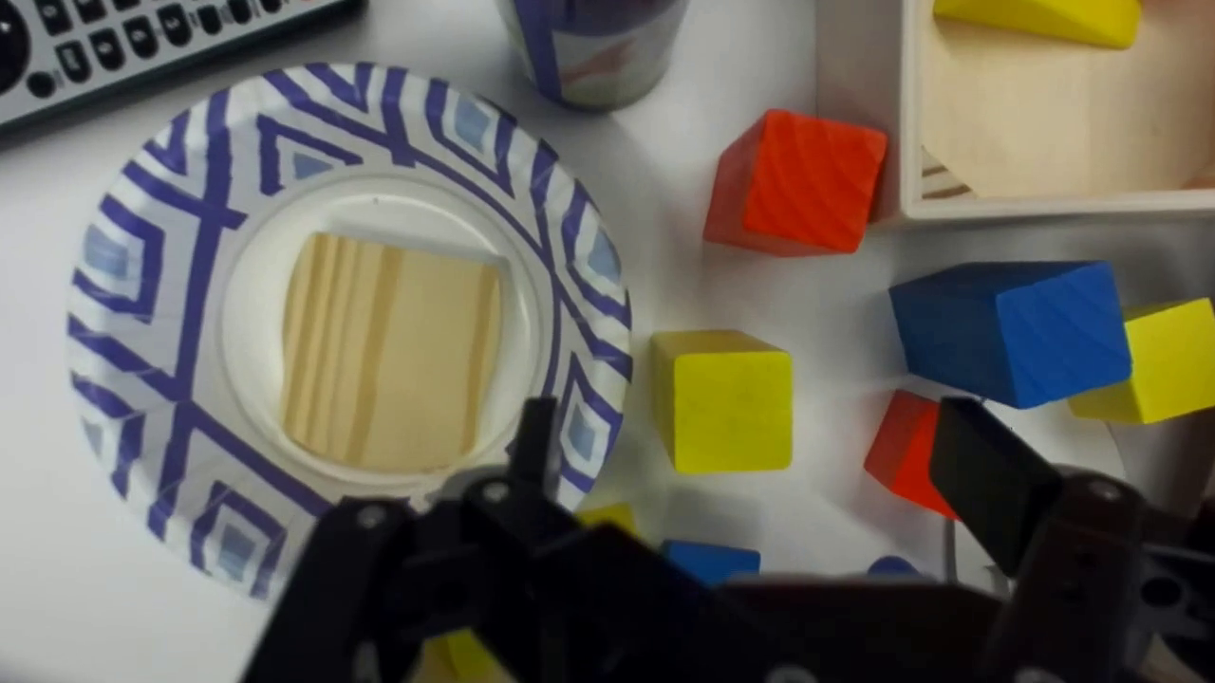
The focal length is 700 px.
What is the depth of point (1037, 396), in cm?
17.9
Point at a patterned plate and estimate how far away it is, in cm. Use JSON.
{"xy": [318, 126], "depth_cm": 18.6}
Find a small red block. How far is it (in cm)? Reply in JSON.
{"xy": [794, 183], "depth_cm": 17.2}
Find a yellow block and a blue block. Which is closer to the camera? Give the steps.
Yellow block: pixel (1166, 390), depth ≈ 20.5 cm
Blue block: pixel (1010, 325), depth ≈ 17.8 cm
Depths: 17.8 < 20.5
Closer to the camera: blue block
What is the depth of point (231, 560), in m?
0.185
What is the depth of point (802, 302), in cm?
22.9
